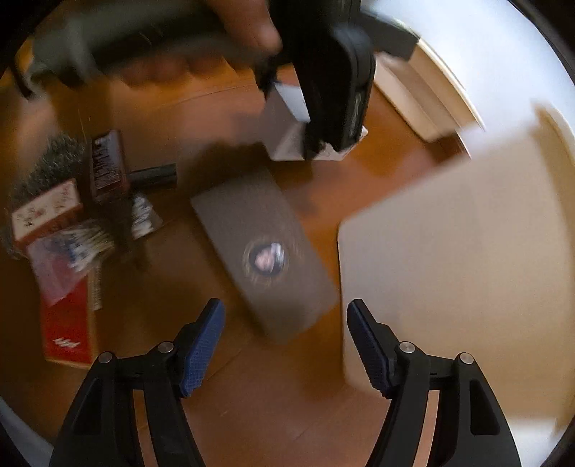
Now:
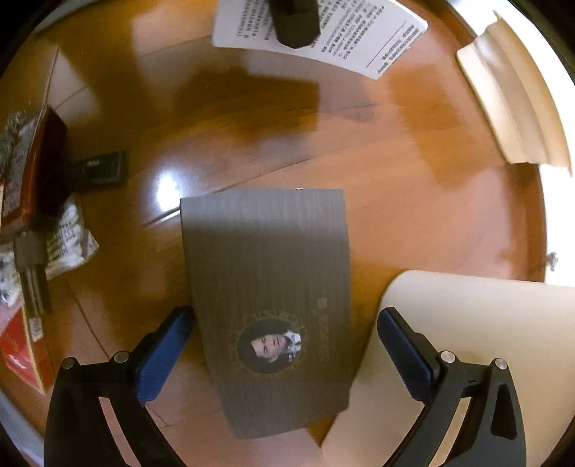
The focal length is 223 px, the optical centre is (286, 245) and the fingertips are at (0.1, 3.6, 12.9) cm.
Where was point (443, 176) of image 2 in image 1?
[374, 167]
